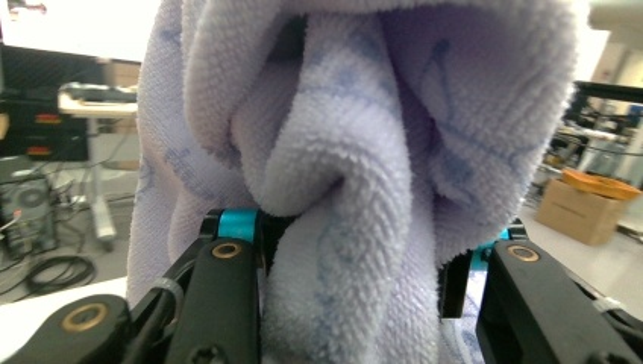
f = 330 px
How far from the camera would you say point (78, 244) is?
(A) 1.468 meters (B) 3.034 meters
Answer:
(A) 1.468 meters
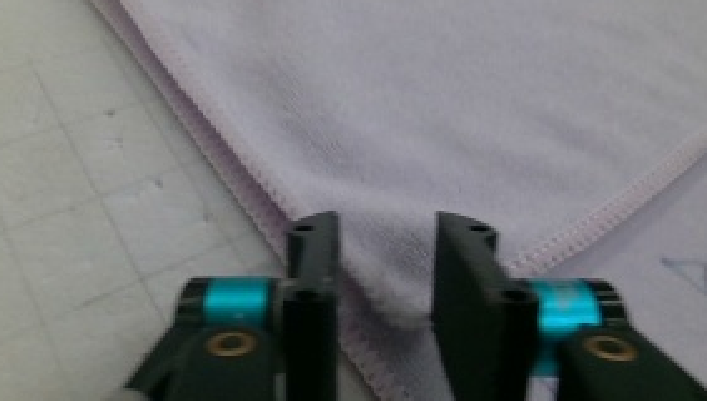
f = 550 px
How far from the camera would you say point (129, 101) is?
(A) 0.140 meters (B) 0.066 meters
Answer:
(A) 0.140 meters
